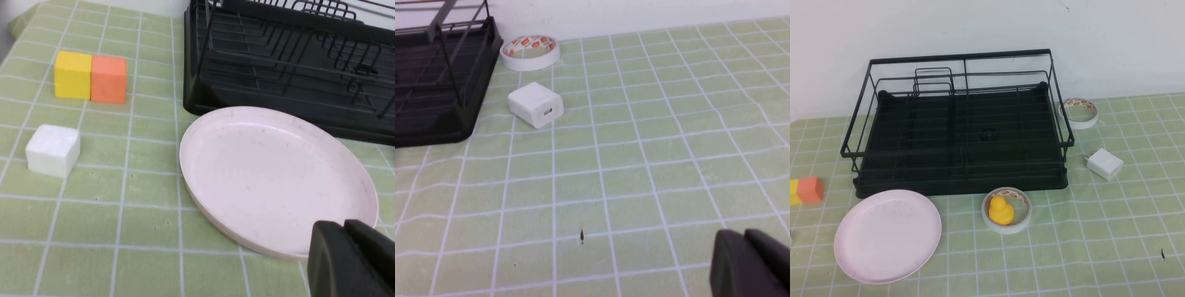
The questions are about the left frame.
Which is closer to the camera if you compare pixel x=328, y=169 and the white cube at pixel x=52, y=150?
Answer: The white cube at pixel x=52, y=150
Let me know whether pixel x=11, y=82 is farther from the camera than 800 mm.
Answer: No
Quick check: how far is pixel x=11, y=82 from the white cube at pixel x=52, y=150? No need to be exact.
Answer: 15 cm
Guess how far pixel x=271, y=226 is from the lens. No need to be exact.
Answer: 33 cm
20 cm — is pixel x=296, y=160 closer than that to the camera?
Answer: No
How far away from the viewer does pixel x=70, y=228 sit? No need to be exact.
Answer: 29 cm
